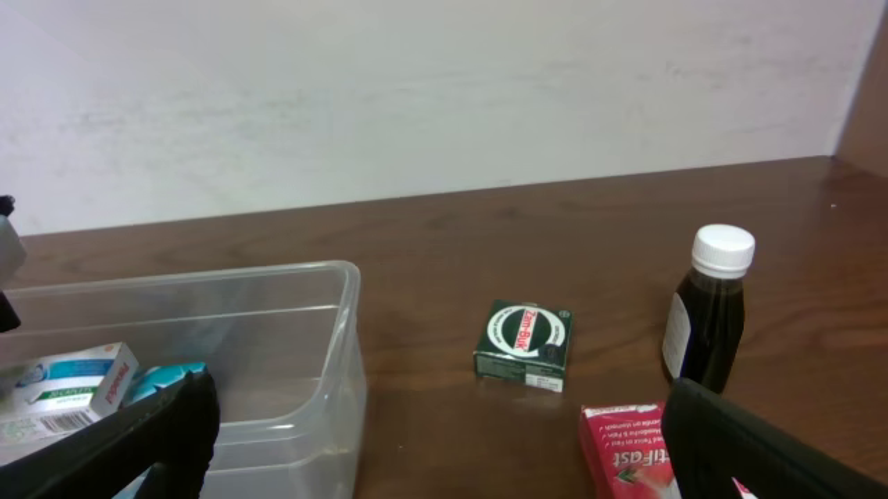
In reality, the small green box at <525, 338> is 6.0 cm wide.
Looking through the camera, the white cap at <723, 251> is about 24.7 cm away.
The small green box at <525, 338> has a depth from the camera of 32.1 cm.
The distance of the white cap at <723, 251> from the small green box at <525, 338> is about 13.7 cm.
